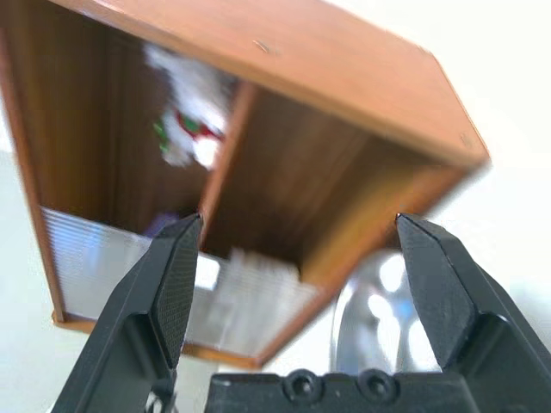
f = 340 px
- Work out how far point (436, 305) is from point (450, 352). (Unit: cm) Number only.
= 1.2
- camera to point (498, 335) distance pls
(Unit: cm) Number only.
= 6.9
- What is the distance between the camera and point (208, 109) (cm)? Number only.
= 43.8
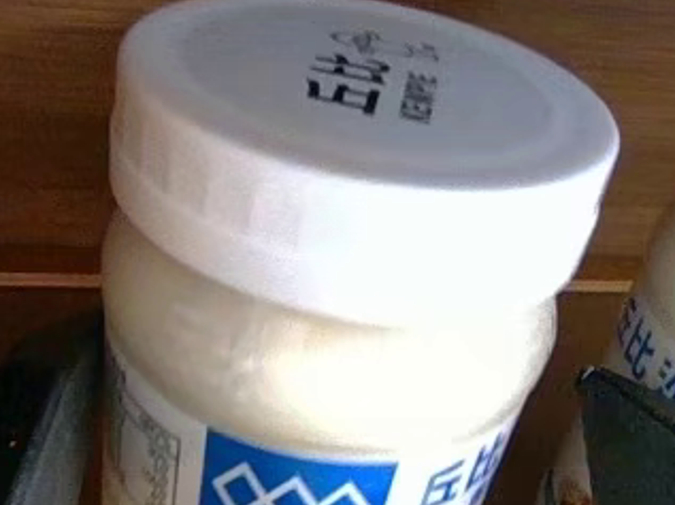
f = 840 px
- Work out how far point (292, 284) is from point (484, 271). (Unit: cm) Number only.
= 1.8
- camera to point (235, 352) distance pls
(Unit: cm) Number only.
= 8.5
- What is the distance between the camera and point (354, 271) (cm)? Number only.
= 7.7
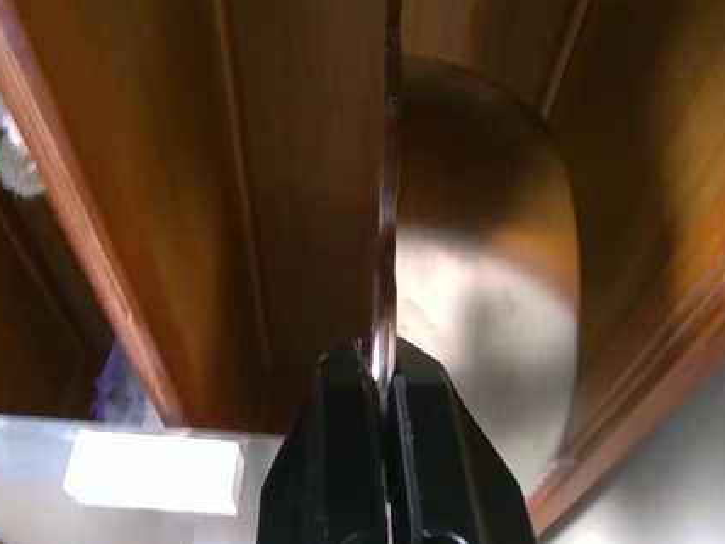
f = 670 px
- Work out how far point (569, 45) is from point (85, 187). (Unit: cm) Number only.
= 20.5
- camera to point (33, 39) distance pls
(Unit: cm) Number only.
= 13.2
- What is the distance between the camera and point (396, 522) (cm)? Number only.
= 7.7
